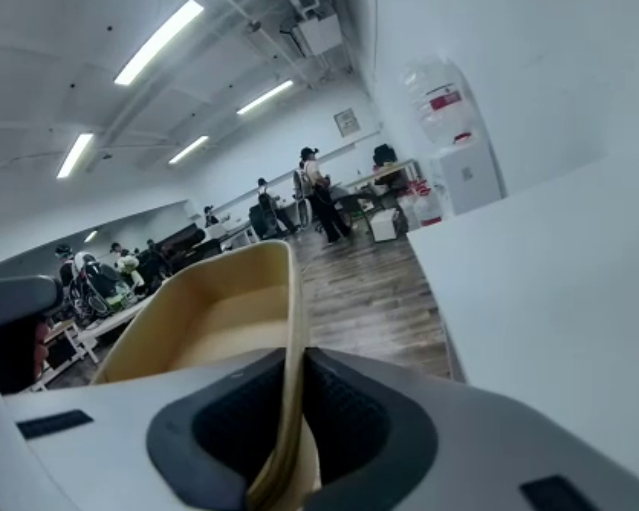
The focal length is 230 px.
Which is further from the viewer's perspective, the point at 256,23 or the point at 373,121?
the point at 373,121

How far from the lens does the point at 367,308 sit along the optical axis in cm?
171.2

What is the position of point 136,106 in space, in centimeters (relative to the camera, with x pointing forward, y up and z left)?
(273.2, 248.4, 305.9)

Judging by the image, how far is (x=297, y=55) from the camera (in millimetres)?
2883

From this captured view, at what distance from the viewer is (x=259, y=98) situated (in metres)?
3.722

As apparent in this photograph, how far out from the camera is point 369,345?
4.464 ft

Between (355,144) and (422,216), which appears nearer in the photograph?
(422,216)

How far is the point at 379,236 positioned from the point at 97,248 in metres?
6.265

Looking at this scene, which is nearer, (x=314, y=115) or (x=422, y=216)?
(x=422, y=216)

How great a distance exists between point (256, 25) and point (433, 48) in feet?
6.690

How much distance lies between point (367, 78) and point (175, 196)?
5604 millimetres

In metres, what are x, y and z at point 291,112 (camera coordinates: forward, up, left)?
(4.818, 3.367, 0.627)

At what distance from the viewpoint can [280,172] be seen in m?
5.321

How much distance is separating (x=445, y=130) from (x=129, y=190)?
6342mm

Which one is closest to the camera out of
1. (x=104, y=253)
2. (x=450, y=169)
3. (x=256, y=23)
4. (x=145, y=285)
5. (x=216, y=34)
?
(x=450, y=169)

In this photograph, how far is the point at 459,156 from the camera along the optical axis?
3.445 ft

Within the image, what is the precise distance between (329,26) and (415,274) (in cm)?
328.6

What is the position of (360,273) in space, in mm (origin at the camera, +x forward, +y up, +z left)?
(2311, -178, -405)

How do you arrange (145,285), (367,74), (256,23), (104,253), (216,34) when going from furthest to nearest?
(104,253), (367,74), (216,34), (256,23), (145,285)

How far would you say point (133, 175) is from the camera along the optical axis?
4518 mm

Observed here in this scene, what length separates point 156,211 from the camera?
5.325 meters

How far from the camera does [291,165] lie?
5.263 metres

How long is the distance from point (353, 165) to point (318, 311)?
13.738 ft
